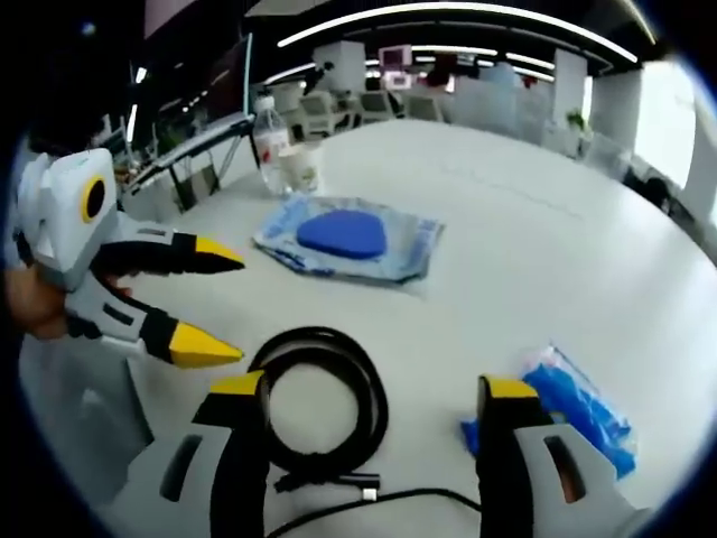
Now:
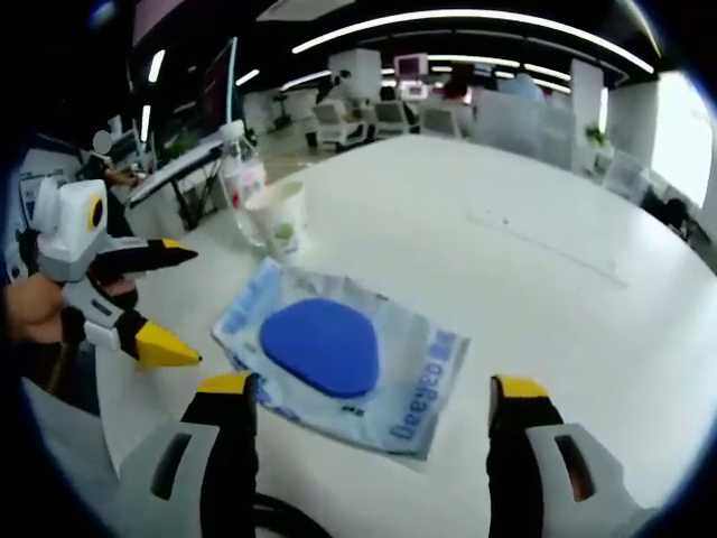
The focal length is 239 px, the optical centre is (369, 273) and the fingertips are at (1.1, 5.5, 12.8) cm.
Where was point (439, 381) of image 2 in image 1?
[427, 240]
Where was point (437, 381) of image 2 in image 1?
[426, 240]
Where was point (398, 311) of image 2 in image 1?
[394, 213]
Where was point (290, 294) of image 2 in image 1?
[316, 211]
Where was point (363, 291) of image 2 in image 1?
[370, 204]
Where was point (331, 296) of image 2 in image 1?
[347, 208]
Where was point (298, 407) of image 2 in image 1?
[331, 265]
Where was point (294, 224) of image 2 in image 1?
[316, 169]
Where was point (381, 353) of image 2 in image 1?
[387, 232]
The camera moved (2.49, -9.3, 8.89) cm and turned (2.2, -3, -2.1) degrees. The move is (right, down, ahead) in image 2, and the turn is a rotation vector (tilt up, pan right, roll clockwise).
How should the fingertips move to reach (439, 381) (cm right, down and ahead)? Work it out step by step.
Same point in image 1: (427, 240)
Lens distortion: too large to triangulate
Depth: about 14.0 cm
Right of the camera: about 4.6 cm
Down from the camera: about 7.0 cm
From the fingertips = (right, down, depth) - fingertips = (4.6, 7.0, 14.0) - (1.1, 5.5, 12.8) = (3.5, 1.5, 1.2) cm
Between the fingers? maybe
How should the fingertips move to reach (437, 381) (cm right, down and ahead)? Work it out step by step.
Same point in image 1: (426, 240)
Lens distortion: too large to triangulate
Depth: about 14.0 cm
Right of the camera: about 4.4 cm
Down from the camera: about 7.1 cm
From the fingertips = (right, down, depth) - fingertips = (4.4, 7.1, 14.0) - (1.1, 5.5, 12.8) = (3.3, 1.6, 1.2) cm
Between the fingers? maybe
